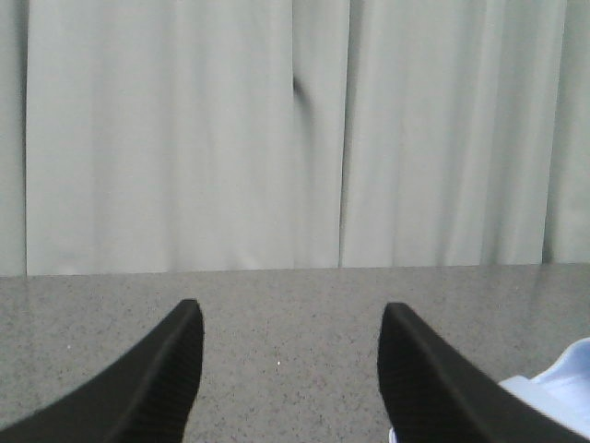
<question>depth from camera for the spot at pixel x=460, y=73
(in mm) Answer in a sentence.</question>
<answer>Relative to the camera, the spot at pixel x=460, y=73 sits at a depth of 731mm.</answer>
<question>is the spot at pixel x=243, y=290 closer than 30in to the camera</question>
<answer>Yes</answer>
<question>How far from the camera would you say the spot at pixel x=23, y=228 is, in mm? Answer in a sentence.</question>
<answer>The depth of the spot at pixel x=23, y=228 is 610mm.</answer>
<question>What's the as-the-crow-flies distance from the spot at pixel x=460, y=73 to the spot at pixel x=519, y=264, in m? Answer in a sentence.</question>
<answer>The spot at pixel x=460, y=73 and the spot at pixel x=519, y=264 are 0.350m apart.</answer>
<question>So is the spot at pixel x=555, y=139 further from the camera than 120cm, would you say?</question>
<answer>No</answer>
